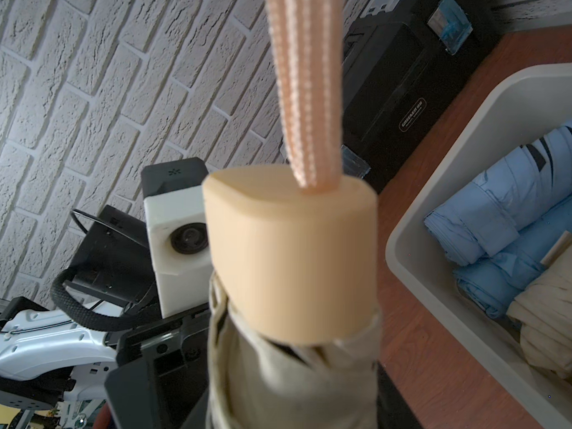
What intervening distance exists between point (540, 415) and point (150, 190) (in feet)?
0.808

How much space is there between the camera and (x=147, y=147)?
2.051ft

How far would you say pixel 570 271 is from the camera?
19.6cm

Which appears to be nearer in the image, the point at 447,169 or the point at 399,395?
the point at 399,395

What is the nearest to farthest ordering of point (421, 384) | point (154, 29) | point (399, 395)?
point (399, 395) → point (421, 384) → point (154, 29)

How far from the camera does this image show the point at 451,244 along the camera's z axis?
0.816 feet

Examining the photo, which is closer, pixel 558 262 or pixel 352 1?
pixel 558 262

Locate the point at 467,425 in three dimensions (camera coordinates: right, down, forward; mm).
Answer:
(193, 208, 286)

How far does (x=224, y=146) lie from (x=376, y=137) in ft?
1.154

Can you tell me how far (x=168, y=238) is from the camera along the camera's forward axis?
0.487ft

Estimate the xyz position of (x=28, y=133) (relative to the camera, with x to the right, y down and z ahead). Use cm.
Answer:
(-49.0, -14.4, 56.8)

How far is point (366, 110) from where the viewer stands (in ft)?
1.517

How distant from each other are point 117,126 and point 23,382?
0.438 metres

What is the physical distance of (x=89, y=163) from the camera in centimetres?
61.2

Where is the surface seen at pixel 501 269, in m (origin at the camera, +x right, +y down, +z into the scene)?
(0.195, 0.046, 0.241)

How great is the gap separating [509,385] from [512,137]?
21.5 centimetres

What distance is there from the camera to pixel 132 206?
0.668 m

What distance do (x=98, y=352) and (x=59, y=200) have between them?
47.7cm

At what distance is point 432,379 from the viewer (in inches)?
13.03

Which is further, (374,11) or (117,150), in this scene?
(117,150)

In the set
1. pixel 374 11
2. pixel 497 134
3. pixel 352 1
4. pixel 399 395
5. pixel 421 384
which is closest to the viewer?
pixel 399 395

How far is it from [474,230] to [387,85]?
0.983ft

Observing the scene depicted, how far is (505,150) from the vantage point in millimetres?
268
